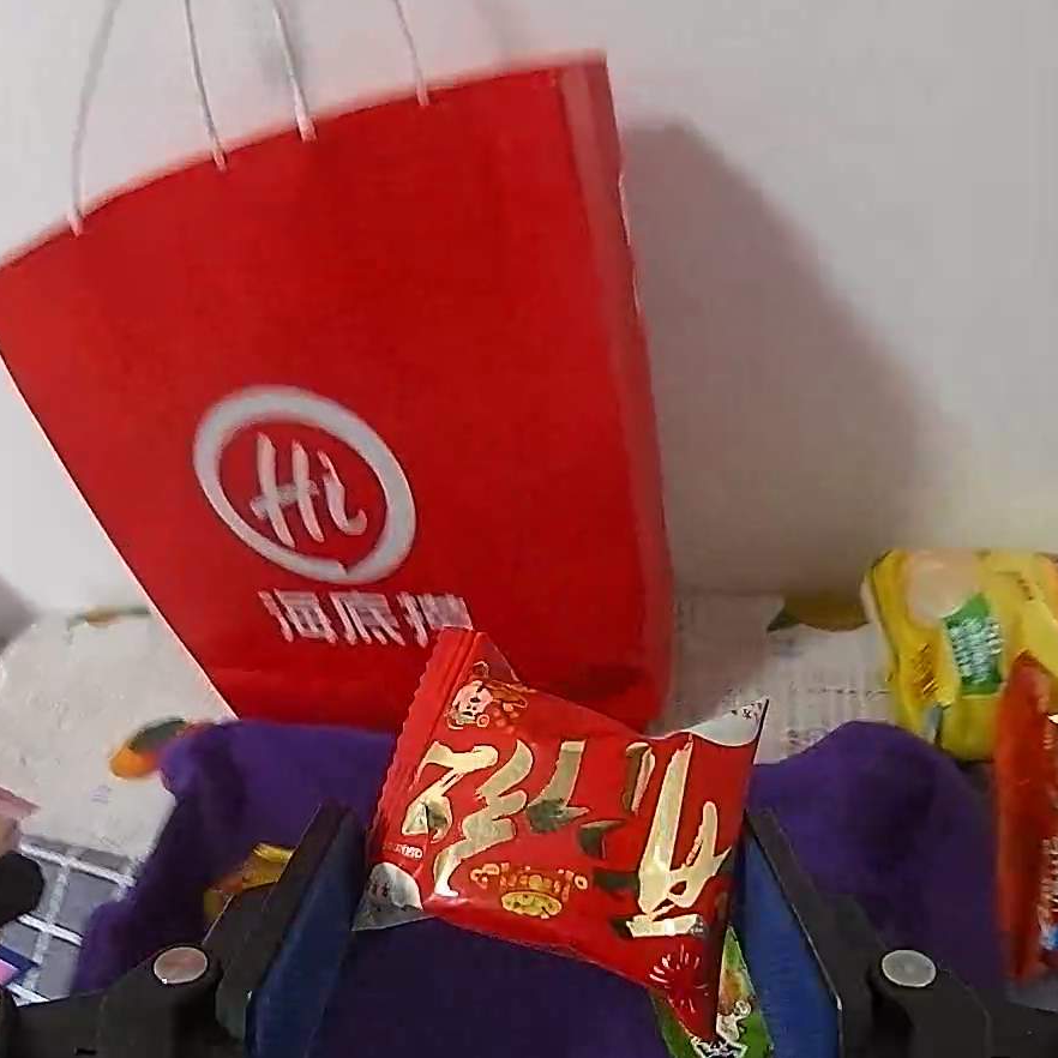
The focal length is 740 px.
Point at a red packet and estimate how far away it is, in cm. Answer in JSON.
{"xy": [527, 822], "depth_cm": 9.9}
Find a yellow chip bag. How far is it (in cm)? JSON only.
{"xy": [960, 615], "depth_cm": 28.0}
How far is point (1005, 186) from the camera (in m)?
0.226
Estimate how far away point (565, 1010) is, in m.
0.248
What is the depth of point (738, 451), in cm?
34.5
